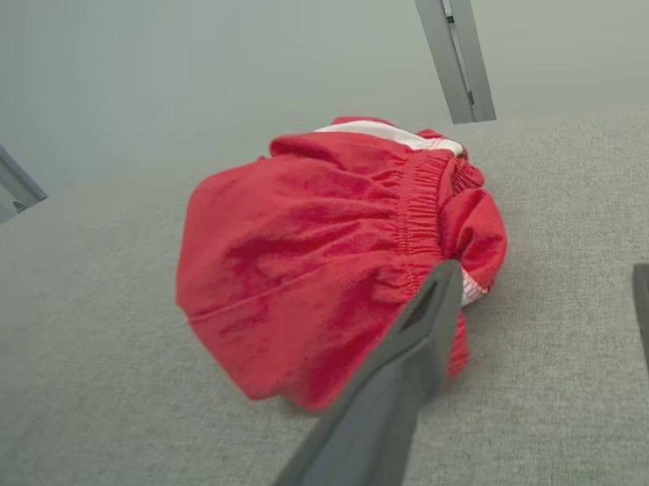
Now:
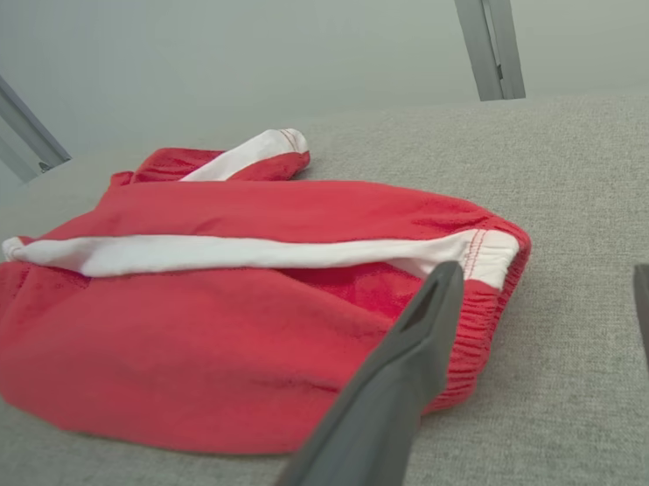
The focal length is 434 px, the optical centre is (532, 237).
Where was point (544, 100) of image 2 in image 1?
[510, 122]
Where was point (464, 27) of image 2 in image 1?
[436, 57]
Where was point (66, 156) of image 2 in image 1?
[41, 194]
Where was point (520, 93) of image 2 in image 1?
[491, 115]
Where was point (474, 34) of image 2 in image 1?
[445, 63]
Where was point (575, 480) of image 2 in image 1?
[536, 432]
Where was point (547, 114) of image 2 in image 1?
[513, 133]
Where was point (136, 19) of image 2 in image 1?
[114, 58]
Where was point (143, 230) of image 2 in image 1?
moved
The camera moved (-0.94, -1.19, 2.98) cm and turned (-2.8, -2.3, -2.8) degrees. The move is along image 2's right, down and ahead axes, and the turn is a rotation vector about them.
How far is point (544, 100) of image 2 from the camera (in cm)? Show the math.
Match in image 1: (510, 122)
Lens distortion: small
Corrected for the turn = (510, 122) rotated by (2.8, 2.3, 2.8) degrees = (533, 99)
Shift in x = 533 - 544 = -11 px
Pixels from centre = 533 - 532 = 1 px
Depth = (focal length * move right - pixels from centre * move ahead) / shift = (434 * (-0.94) - 1 * 2.98) / (-11) = (-407.96 - 2.98) / (-11) = -410.94 / (-11) = 37.4 cm
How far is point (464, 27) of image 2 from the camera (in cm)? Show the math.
Match in image 1: (436, 57)
Lens distortion: small
Corrected for the turn = (436, 57) rotated by (2.8, 2.3, 2.8) degrees = (462, 29)
Shift in x = 462 - 464 = -2 px, too small to triangulate
Depth by eye ~ 64.3 cm
